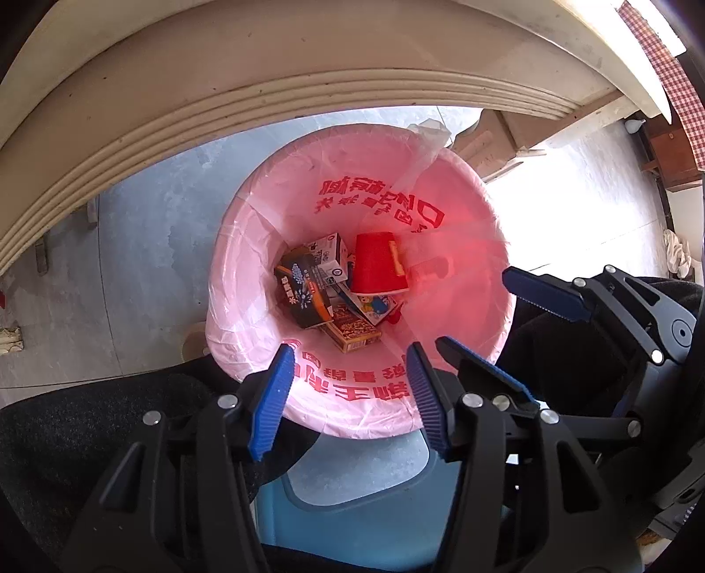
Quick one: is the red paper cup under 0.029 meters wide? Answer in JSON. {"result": false}
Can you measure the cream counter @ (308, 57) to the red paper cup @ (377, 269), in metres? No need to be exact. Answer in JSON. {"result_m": 0.30}
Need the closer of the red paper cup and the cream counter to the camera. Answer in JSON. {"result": "cream counter"}
